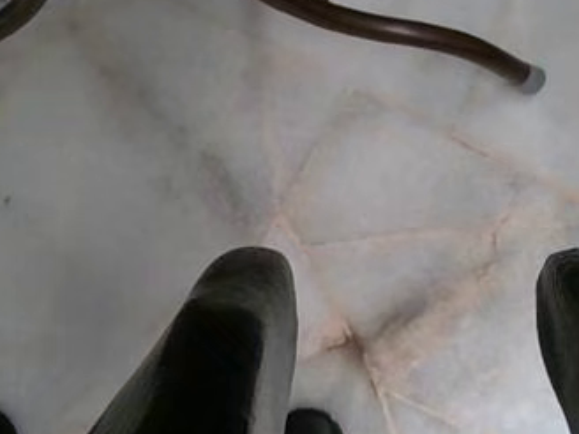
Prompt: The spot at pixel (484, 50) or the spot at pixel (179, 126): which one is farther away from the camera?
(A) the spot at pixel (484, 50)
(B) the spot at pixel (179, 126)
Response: (B) the spot at pixel (179, 126)

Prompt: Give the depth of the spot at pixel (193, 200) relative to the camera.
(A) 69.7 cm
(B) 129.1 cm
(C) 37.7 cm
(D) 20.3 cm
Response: (A) 69.7 cm

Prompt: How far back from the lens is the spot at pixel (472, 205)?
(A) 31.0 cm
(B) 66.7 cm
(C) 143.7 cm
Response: (B) 66.7 cm

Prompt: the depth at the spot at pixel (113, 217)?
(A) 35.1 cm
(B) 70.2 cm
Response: (B) 70.2 cm

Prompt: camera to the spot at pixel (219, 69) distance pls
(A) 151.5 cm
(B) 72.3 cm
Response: (B) 72.3 cm

